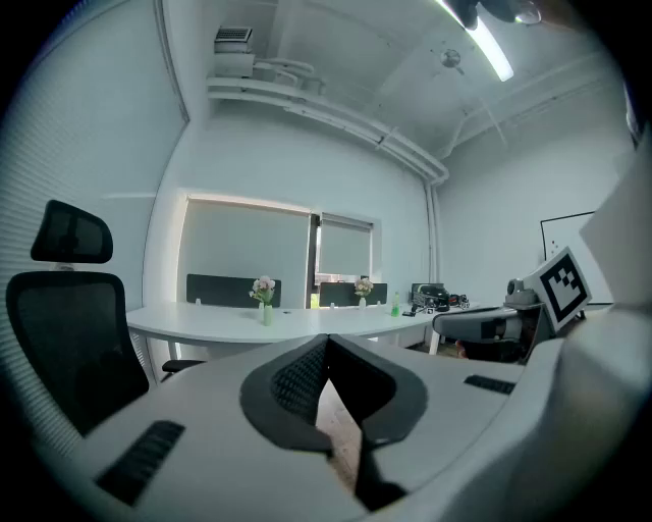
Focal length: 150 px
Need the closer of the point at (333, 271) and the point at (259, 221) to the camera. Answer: point at (259, 221)
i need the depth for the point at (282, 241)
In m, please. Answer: 1.46
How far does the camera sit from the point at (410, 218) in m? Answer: 1.97
